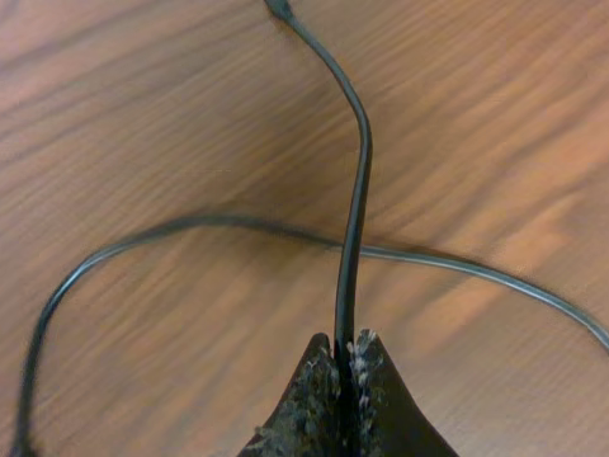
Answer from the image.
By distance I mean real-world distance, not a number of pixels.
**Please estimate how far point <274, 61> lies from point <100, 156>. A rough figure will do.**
about 11 cm

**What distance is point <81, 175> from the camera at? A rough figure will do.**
about 23 cm

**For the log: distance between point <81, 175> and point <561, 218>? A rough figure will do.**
about 25 cm

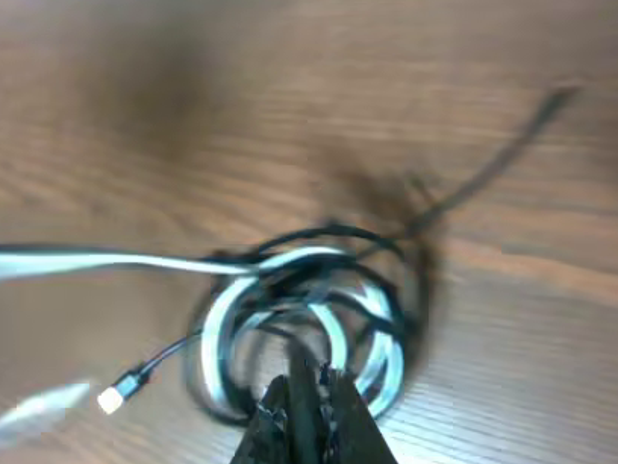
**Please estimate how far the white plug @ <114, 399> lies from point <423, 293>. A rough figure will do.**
about 24 cm

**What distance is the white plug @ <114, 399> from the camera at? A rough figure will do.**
about 35 cm

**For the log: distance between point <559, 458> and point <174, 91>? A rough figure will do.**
about 35 cm

